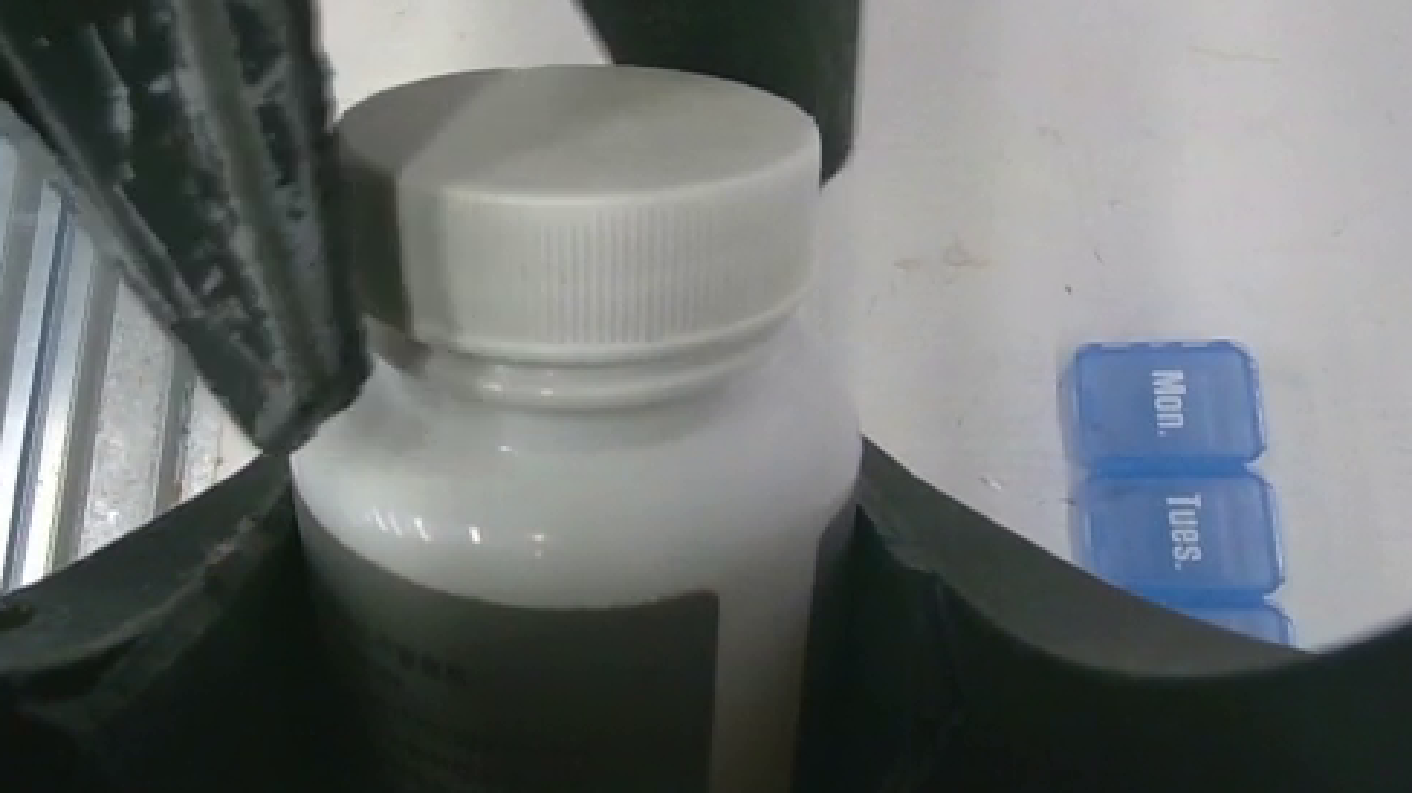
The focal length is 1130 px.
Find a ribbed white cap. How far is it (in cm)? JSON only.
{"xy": [571, 212], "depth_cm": 8.0}
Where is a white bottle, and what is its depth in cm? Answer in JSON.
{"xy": [577, 516], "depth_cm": 8.8}
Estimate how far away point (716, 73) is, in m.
0.11
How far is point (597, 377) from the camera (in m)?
0.09
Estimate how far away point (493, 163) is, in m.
0.09
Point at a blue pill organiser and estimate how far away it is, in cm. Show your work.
Pixel: (1155, 403)
Edge pixels: (1072, 410), (1260, 403)
Size in pixels = √((1260 − 1072)² + (410 − 403)²) = 188 px
Real size ≈ 4.0 cm
Distance from the camera = focal length × real size ÷ size in pixels = 1130 × 4.0 ÷ 188 = 24.0 cm
